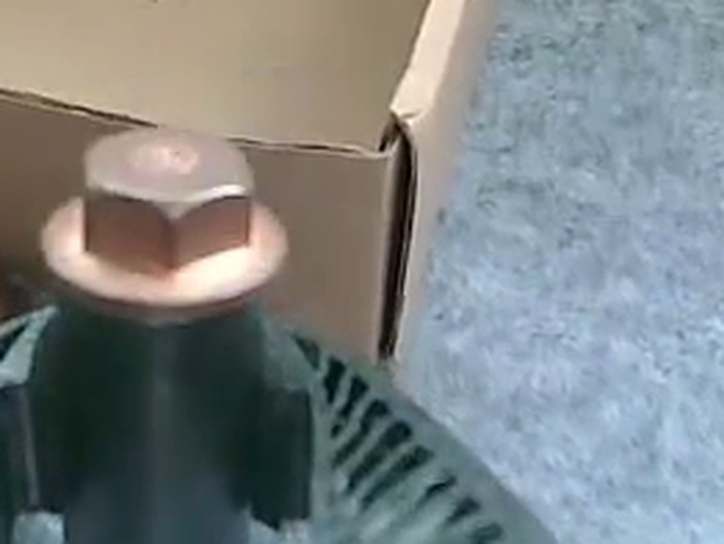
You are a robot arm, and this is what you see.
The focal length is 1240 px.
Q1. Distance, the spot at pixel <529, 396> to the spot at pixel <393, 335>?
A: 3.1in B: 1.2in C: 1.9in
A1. B

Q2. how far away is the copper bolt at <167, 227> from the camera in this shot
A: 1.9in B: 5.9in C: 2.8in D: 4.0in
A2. D

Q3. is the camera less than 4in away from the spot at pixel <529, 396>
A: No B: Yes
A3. A

